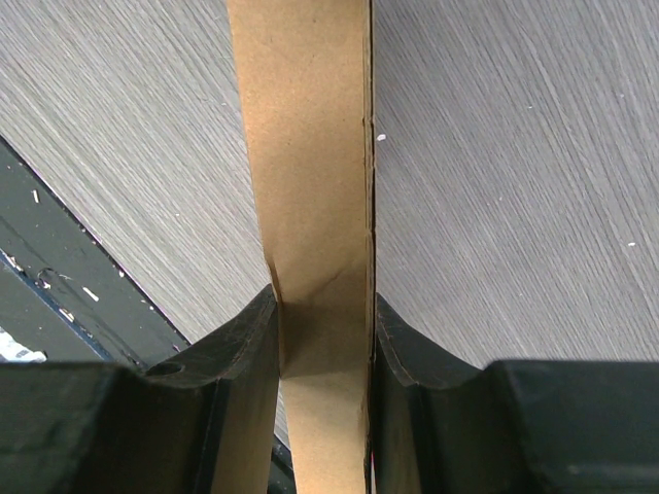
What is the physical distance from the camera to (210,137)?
235mm

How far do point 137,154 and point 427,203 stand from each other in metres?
0.178

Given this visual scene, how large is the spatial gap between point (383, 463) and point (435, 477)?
3.8 centimetres

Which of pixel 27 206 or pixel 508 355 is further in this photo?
pixel 508 355

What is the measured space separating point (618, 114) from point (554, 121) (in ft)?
0.114

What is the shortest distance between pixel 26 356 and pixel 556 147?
1.273 ft

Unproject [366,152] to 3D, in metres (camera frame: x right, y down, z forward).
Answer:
(0.008, -0.022, 0.096)

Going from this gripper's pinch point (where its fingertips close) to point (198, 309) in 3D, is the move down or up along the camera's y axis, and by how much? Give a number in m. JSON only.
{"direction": "down", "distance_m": 0.026}

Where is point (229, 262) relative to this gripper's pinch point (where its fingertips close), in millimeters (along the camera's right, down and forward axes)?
(-65, -7, 117)

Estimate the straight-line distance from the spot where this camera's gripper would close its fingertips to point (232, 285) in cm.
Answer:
13.9

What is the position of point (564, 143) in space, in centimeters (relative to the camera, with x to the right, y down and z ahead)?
(13.4, -5.9, 22.9)

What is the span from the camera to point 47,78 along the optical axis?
225 millimetres

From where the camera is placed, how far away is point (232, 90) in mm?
225

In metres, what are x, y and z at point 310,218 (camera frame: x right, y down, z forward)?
(-0.005, -0.007, 0.104)

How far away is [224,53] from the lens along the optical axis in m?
0.217

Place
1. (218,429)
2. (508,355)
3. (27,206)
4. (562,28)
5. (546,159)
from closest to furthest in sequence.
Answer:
(218,429), (562,28), (546,159), (27,206), (508,355)

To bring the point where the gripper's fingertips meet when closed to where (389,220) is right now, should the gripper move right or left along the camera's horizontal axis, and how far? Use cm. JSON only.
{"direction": "right", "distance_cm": 3.9}

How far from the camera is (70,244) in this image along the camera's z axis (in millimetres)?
265

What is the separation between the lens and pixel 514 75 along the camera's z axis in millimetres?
217

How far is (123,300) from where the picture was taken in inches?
11.03

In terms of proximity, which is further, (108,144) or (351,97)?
(108,144)

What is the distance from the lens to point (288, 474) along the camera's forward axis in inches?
13.30

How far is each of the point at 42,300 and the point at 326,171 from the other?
277 millimetres

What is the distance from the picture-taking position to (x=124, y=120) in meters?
0.233

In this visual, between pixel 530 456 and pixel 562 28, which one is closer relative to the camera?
pixel 530 456

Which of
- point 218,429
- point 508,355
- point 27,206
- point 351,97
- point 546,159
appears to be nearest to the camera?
point 218,429

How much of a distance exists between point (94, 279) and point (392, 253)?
20.3 centimetres
